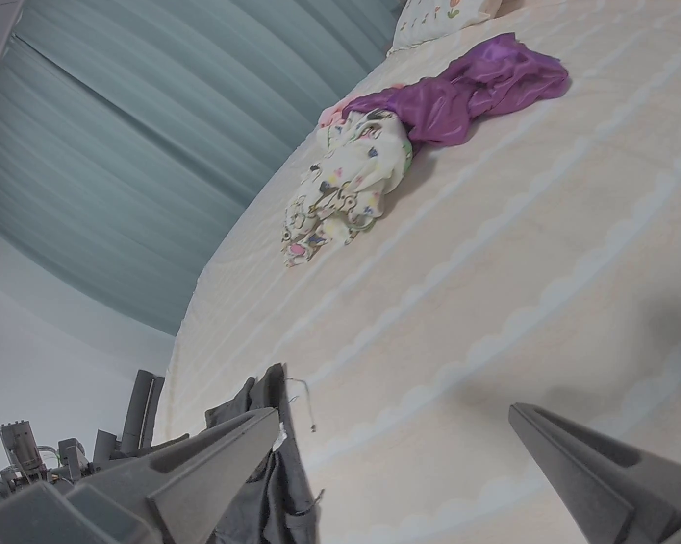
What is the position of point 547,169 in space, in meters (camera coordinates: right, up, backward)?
(0.165, 0.088, -0.158)

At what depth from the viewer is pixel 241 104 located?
4.237 feet

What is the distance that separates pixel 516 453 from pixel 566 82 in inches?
13.85

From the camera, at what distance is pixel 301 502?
6.96 inches

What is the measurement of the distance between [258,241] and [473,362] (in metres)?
0.683

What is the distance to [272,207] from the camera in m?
0.818

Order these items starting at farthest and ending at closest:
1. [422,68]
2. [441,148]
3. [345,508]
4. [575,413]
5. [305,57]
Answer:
[305,57], [422,68], [441,148], [345,508], [575,413]

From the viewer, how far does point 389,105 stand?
28.8cm

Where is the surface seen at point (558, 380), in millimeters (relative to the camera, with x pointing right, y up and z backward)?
(113, -57, -96)

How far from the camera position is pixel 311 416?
229mm

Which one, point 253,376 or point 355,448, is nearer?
point 355,448

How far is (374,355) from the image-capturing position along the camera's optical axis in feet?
0.683

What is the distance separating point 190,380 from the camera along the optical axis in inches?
25.96

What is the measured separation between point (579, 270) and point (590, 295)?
0.019 m

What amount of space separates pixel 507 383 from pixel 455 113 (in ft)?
0.895

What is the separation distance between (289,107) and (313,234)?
1.332 m

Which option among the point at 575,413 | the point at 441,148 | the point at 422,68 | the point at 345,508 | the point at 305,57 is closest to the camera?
the point at 575,413

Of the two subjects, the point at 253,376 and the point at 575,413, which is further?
the point at 253,376

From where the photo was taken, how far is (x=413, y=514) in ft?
0.374

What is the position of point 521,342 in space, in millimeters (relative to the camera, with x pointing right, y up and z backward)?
(106, -42, -122)

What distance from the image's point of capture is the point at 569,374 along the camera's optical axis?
0.304 feet

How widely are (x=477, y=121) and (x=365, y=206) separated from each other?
7.03 inches

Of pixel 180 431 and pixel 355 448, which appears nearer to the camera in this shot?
pixel 355 448
